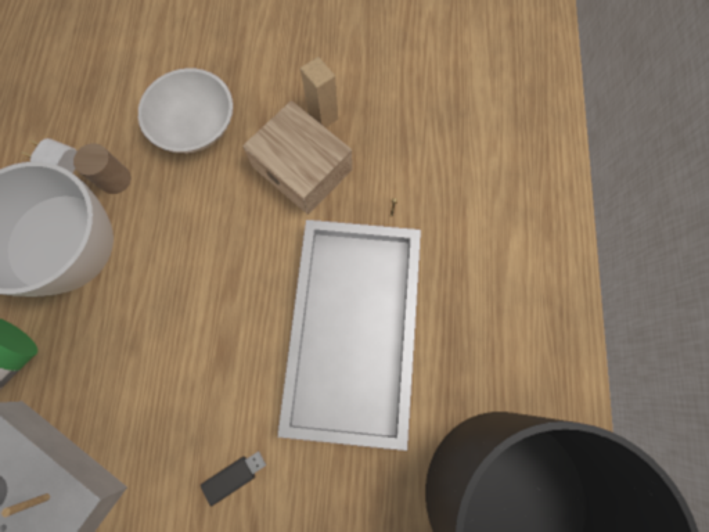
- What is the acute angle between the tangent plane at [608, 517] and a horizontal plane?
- approximately 89°
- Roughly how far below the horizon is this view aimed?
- approximately 75°
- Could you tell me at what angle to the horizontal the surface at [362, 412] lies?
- approximately 0°
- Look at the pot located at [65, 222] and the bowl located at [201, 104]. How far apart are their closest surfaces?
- approximately 0.065 m
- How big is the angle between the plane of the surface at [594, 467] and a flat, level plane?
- approximately 89°
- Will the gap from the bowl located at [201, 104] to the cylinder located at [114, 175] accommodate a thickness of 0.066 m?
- no
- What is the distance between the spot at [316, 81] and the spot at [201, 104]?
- approximately 0.132 m
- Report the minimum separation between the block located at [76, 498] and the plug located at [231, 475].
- approximately 0.059 m
